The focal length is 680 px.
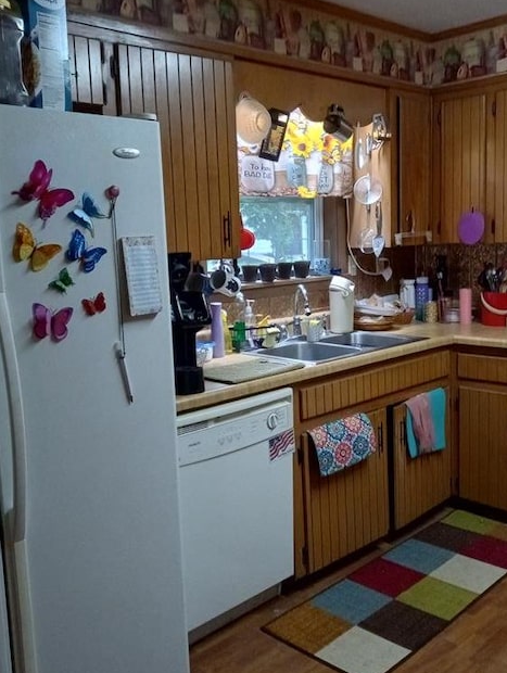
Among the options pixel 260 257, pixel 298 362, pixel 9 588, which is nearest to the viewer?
pixel 9 588

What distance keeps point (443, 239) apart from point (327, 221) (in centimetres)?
69

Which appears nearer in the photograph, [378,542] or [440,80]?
[378,542]

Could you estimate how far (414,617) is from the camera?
2.48m

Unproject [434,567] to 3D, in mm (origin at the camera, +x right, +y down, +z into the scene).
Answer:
(759, 964, 2832)

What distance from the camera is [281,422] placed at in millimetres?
2520

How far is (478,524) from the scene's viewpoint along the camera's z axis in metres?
3.22

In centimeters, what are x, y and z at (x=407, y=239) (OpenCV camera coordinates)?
(84, -53, 366)

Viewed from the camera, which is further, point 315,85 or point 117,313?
point 315,85

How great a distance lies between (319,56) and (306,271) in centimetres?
104

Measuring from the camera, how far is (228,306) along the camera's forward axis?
10.2ft

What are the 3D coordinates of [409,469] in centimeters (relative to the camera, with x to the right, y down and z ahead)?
(71, 61, 308)

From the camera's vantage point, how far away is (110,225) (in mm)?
1746

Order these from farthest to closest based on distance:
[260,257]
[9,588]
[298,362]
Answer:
[260,257] → [298,362] → [9,588]

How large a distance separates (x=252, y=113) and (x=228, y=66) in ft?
0.89

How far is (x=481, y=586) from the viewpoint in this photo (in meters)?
2.66

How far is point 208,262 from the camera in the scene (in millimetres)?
3018

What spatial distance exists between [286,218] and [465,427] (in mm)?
1374

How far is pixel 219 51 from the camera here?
8.72 feet

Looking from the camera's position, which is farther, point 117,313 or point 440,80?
point 440,80

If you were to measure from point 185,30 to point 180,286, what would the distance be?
1072 mm

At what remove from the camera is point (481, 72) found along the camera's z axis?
3572mm

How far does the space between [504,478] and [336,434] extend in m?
1.04
